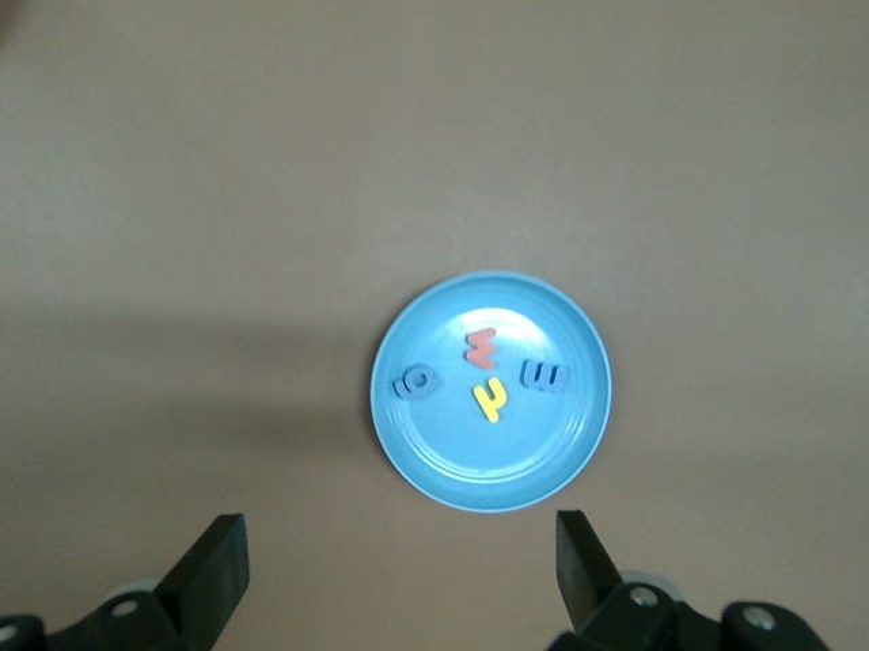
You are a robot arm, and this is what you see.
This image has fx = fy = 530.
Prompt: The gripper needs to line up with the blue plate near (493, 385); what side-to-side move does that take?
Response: right: 0.061 metres

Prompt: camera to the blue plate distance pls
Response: 0.443 metres

